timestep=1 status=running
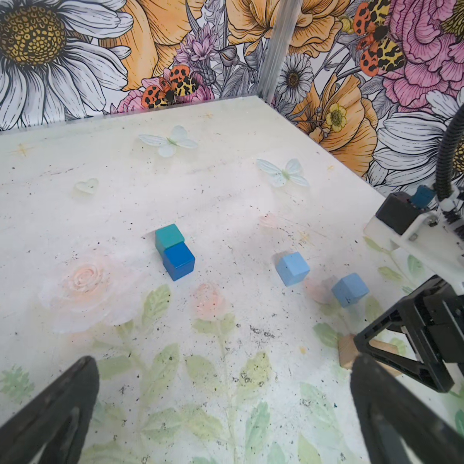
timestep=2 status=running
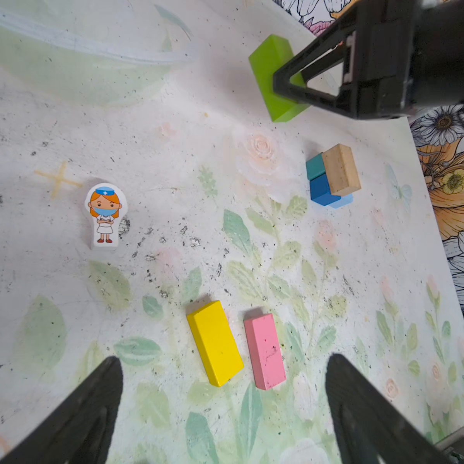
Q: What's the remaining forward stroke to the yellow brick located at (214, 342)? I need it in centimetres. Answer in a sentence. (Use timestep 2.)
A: Only counting the approach direction, the yellow brick located at (214, 342) is forward of the fingertip plane by 9.9 centimeters.
